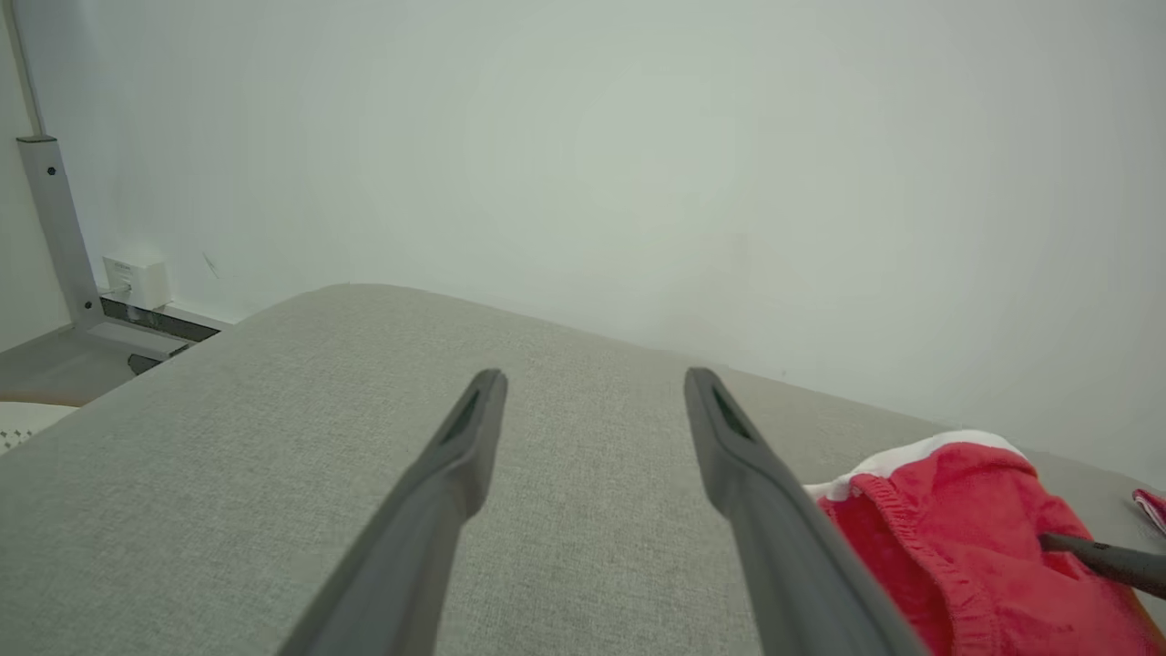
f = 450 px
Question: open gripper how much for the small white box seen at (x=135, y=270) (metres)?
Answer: Just about 0.100 metres.

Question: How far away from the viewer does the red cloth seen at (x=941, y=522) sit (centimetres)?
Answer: About 22.0 centimetres.

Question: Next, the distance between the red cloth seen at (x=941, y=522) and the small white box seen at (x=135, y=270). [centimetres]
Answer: Best guess: 110.3 centimetres.

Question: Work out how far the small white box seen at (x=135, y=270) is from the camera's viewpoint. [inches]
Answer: 29.2 inches, roughly.

